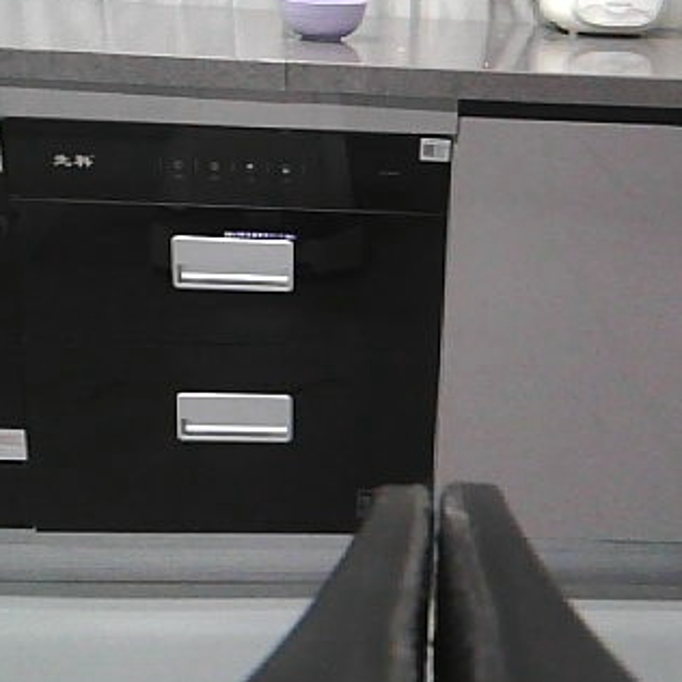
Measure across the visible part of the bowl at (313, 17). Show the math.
Actual size ≈ 11.1 cm
Edge pixels: (283, 17), (361, 17)
Apparent size = 361 - 283 = 78 px
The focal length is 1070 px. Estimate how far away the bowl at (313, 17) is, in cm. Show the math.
Depth = focal length × actual size / apparent size = 1070 × 11.1 / 78 = 152.3 cm
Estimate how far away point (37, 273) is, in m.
1.461
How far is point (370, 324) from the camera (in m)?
1.515
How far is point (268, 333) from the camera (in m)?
1.512
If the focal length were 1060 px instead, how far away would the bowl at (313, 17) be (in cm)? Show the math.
Depth = focal length × actual size / apparent size = 1060 × 11.1 / 78 = 150.8 cm
